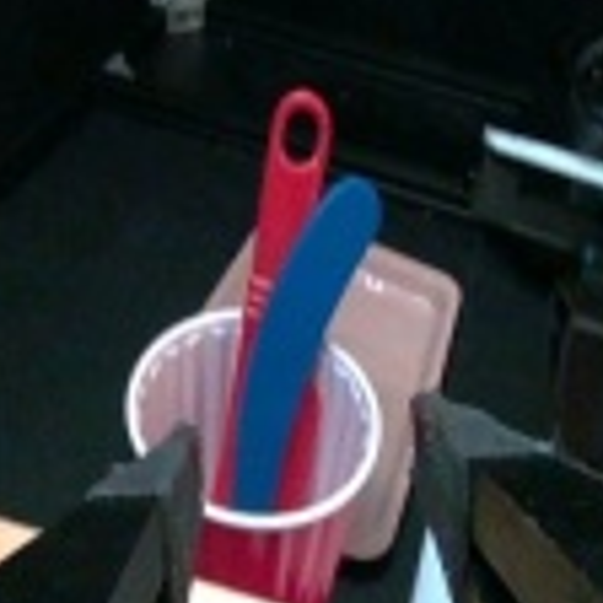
- Distance (the spot at pixel (594, 589), the red knife @ (288, 212)): 10.5 inches.
- sensor-to-red knife @ (288, 212) distance: 13.5 inches.
- the spot at pixel (594, 589) camera depth: 3.3 inches.
- true distance the spot at pixel (352, 481) to the spot at pixel (298, 201): 3.7 inches.
- camera range to the spot at pixel (390, 368): 20.0 inches.
